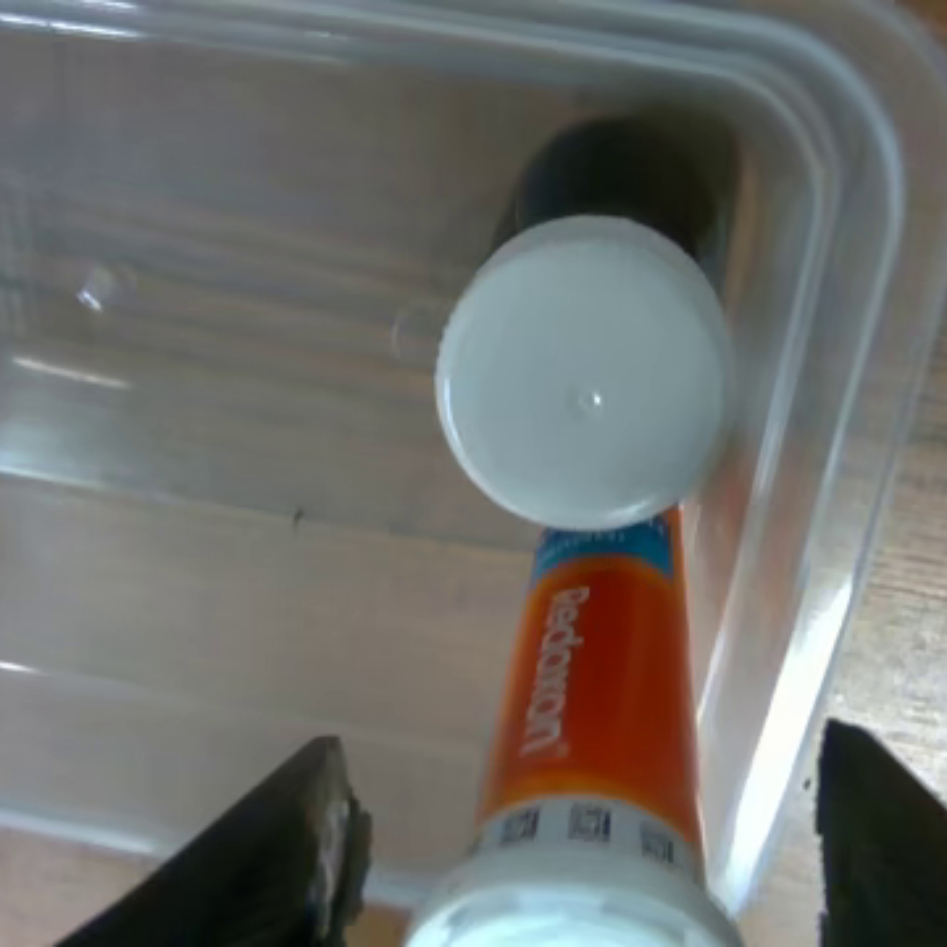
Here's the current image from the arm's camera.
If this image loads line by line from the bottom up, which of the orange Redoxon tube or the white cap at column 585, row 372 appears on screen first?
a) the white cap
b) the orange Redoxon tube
b) the orange Redoxon tube
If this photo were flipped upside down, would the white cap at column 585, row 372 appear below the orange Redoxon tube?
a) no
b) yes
b) yes
